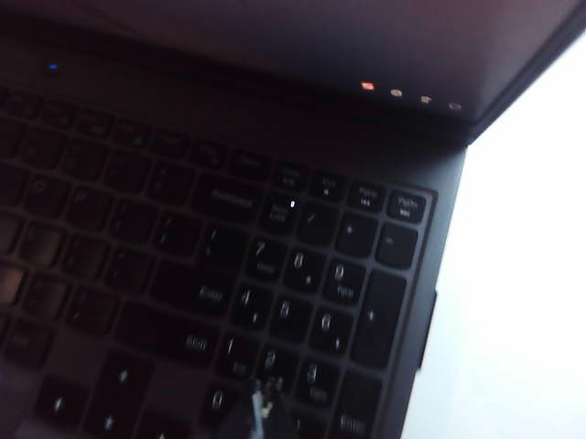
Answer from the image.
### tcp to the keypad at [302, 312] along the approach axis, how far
5.2 cm.

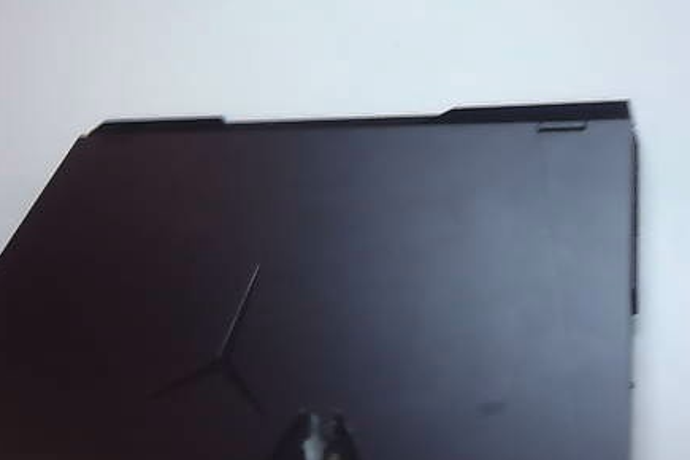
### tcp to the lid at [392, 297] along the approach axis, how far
18.4 cm.

